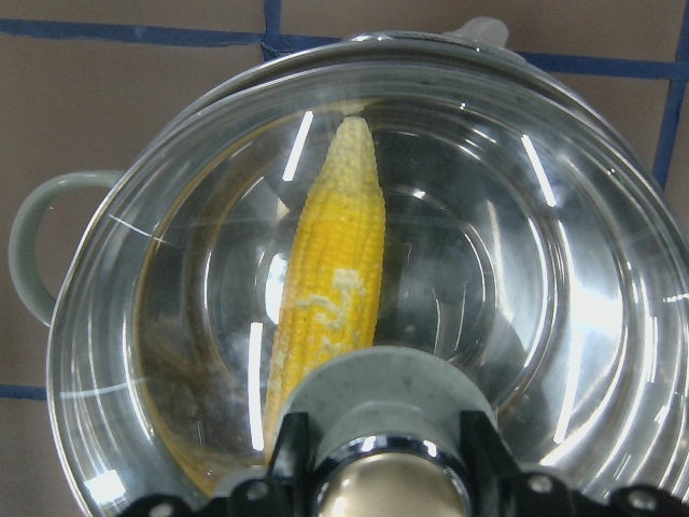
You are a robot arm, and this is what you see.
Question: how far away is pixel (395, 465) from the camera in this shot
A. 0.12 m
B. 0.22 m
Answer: A

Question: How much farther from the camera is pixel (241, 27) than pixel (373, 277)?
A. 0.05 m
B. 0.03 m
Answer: A

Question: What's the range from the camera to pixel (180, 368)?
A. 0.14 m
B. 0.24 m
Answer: B

